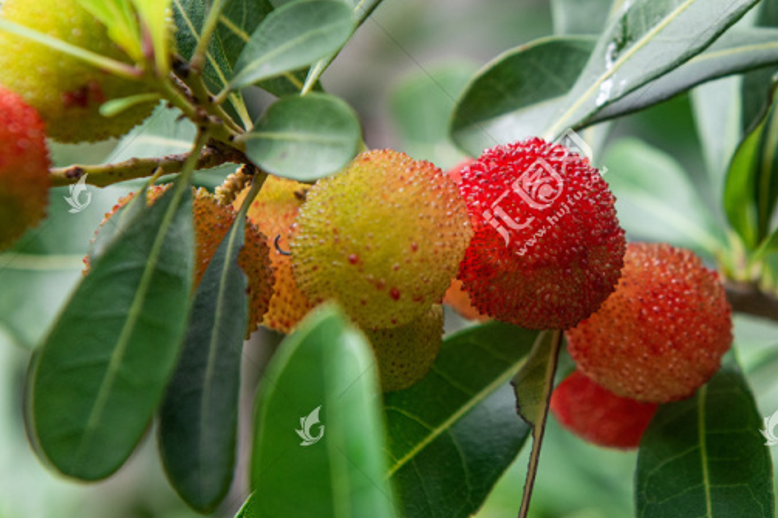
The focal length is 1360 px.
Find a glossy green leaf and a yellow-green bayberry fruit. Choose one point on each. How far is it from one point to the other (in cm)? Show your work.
Glossy green leaf: at (115, 342), depth ≈ 16.4 cm
Yellow-green bayberry fruit: at (381, 238), depth ≈ 17.1 cm
Gap across the image ≈ 3.4 cm
Depth gap = 17.1 - 16.4 = 0.7 cm
Distance = √(gap across the image² + depth gap²) = √(3.4² + 0.7²) = 3.5 cm
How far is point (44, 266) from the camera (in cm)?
23.6
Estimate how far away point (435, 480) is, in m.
0.202
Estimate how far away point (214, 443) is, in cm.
16.7
